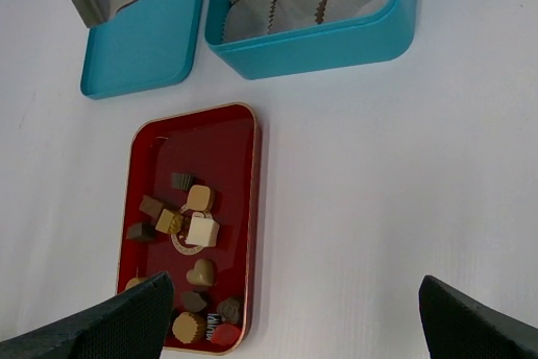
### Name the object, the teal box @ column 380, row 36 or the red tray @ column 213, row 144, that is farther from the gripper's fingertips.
the red tray

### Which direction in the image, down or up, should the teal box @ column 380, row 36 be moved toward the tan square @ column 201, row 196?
down

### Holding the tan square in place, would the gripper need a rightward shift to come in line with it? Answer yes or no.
no

